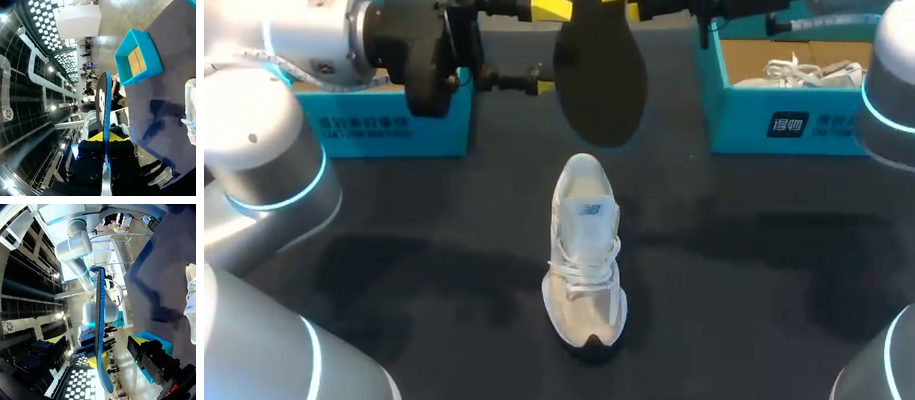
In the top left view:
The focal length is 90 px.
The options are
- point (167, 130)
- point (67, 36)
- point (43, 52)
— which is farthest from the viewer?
point (43, 52)

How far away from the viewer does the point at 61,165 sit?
477.8cm

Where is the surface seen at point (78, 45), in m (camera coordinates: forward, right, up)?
(6.541, -1.846, 4.722)

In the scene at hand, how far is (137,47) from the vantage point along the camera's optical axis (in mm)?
549

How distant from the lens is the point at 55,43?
5.483 metres

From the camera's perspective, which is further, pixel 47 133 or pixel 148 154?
pixel 47 133

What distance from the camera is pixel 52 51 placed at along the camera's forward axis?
640.3 centimetres

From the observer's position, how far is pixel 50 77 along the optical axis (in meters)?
6.691

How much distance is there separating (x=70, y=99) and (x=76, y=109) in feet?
3.712

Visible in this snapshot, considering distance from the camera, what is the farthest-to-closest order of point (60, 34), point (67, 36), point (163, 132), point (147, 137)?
point (67, 36) → point (60, 34) → point (147, 137) → point (163, 132)

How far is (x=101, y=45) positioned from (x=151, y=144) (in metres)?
5.455

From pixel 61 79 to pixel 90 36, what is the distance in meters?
4.666

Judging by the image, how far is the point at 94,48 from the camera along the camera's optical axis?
252.43 inches

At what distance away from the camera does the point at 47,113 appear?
18.503 feet

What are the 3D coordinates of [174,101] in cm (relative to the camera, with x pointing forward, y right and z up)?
(31.7, 40.1, -1.5)

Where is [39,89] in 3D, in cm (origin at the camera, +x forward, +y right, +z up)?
(511.7, -426.7, 59.3)

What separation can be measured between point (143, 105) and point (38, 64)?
7156mm

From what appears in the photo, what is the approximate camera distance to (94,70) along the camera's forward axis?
7.192 m

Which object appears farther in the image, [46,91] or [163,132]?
[46,91]

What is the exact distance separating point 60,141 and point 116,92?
653.9 centimetres

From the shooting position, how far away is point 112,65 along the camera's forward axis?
11.452 ft

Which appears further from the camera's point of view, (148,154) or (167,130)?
(148,154)

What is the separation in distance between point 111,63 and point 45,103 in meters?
5.372
